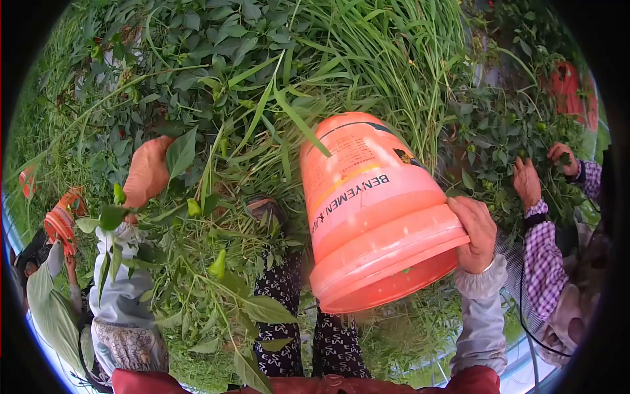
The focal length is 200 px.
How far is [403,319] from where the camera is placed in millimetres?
794

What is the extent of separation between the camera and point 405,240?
203 millimetres

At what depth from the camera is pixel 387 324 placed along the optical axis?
0.814 m

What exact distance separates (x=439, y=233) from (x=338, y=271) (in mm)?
134

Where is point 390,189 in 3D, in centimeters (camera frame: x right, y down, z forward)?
(11.1, -0.8, 26.2)

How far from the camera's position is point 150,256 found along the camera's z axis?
19.7 centimetres

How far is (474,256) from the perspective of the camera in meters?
0.194

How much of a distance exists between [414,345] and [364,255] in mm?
1012

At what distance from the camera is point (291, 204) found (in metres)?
0.680

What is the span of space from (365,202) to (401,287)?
1.019 ft

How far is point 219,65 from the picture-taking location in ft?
0.760

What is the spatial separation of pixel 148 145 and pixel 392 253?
1.143 feet

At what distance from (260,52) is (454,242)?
45.5cm

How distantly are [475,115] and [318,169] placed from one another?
1.433ft

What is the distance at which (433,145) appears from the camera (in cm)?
41.6

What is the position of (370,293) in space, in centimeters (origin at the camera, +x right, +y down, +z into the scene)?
(14.6, 23.5, 42.9)

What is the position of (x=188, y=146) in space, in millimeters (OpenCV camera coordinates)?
(-176, -71, 250)

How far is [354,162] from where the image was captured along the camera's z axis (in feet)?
1.052
